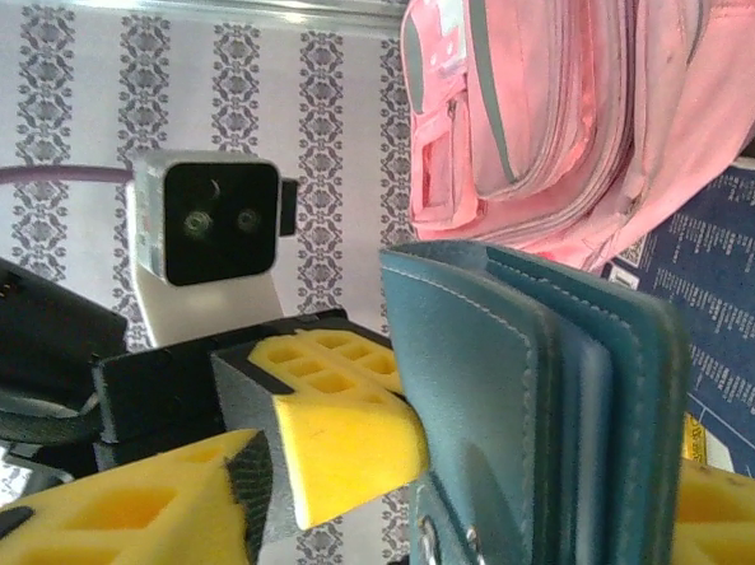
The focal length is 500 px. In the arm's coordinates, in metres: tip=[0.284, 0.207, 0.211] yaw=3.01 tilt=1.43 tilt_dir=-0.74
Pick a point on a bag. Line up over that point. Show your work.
Bag: pixel (576, 116)
Spot straight below the gripper: (466, 451)
Gap right in the image ≈ -0.125 m (as if seen from straight overhead; perspective puts the point's pixel right of the landing spot)
Gap up in the image ≈ 0.133 m
Image right, in the arm's axes = (cos(yaw), sin(yaw)) = (cos(3.01), sin(3.01)) = (-0.991, 0.131)
Image up, in the arm's axes = (-sin(yaw), cos(yaw)) = (-0.131, -0.991)
Move = gap right × image right + gap up × image up = -0.125 × (-0.991, 0.131) + 0.133 × (-0.131, -0.991) = (0.106, -0.148) m
Target = tip + move = (0.284, 0.207) + (0.106, -0.148) = (0.390, 0.059) m
Length of the move = √(0.106² + (-0.148)²) = 0.182 m
Lined up before the move (within 0.02 m)? 0.182 ≥ 0.02, so no
